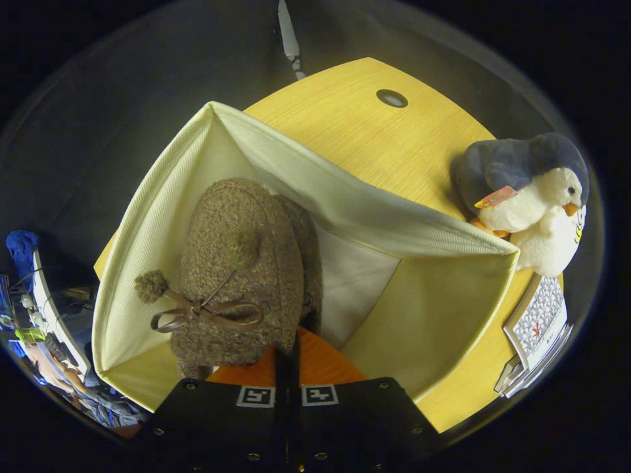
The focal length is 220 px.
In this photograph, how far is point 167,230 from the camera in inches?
4.25

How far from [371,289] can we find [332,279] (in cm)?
5.1

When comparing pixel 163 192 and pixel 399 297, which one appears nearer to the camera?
pixel 163 192

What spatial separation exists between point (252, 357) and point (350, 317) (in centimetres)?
18.1

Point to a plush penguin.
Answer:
(538, 197)

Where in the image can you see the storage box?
(426, 315)

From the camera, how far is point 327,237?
10.22 inches

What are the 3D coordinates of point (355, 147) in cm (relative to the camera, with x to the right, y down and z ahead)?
(6.1, -14.7, 28.4)

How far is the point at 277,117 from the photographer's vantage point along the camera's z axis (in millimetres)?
291

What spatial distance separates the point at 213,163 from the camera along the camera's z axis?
4.83 inches

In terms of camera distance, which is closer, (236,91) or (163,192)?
(163,192)

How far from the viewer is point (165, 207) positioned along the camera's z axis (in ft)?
0.33

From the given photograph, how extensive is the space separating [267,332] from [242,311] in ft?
0.06

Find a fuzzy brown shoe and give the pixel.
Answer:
(238,263)

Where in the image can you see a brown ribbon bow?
(206, 313)

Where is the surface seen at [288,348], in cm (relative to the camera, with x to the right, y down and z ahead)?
(-1.3, 7.0, 10.2)

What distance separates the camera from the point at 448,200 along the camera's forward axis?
0.28 metres

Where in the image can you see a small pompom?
(150, 286)

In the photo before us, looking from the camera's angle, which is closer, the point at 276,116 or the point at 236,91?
the point at 276,116

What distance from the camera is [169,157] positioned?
0.09 meters

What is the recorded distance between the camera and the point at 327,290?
25.3 centimetres

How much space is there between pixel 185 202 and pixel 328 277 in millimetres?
189

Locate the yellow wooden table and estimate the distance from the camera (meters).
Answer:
(380, 140), 0.287 meters
